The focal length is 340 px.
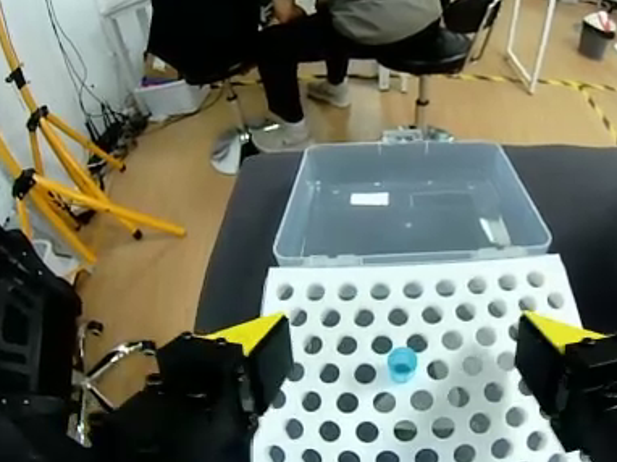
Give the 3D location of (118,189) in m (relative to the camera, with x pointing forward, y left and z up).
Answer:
(1.601, 1.015, 0.175)

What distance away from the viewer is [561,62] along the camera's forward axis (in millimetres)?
1568

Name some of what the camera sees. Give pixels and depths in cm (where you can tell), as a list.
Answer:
- clear plastic container [409, 199]
- white perforated tip box [417, 449]: 9.6 cm

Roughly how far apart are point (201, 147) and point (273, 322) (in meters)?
1.677

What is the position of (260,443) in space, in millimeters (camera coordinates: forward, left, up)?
(109, 23, -77)

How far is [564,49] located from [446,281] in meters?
2.631

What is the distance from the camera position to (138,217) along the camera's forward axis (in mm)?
1200

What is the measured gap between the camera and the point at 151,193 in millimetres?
1524

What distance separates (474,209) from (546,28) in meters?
1.637

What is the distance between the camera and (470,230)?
0.622 ft

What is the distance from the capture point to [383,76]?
62.00 inches

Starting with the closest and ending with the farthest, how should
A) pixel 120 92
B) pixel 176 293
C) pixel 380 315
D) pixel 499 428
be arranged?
pixel 499 428 → pixel 380 315 → pixel 176 293 → pixel 120 92

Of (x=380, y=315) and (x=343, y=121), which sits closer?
(x=380, y=315)

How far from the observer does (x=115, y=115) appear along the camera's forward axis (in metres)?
1.873

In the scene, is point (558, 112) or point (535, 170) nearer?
point (535, 170)

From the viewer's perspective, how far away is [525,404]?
0.094m

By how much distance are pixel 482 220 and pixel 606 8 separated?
14.715 ft

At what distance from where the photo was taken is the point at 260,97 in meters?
1.802
